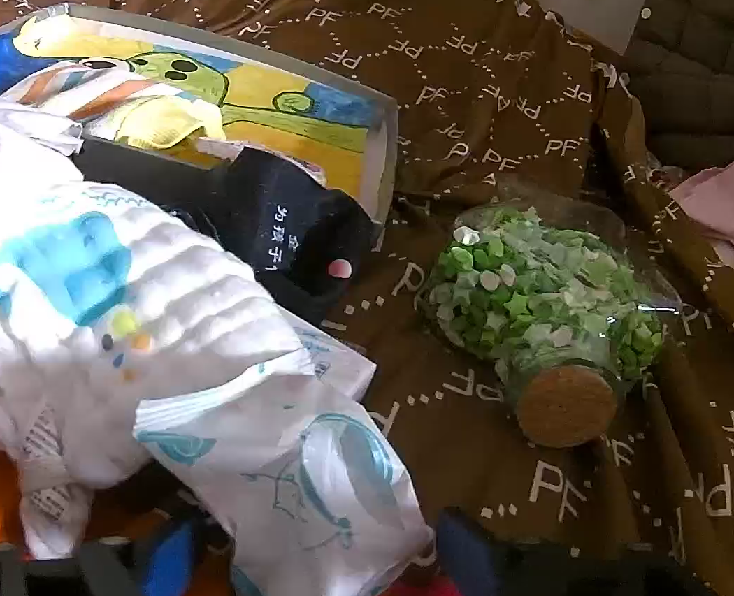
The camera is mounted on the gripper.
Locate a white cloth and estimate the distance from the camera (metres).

92,297, 0.161 m

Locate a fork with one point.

No fork in view, so I can't say.

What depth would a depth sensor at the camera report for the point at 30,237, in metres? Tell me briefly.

About 0.153 m.

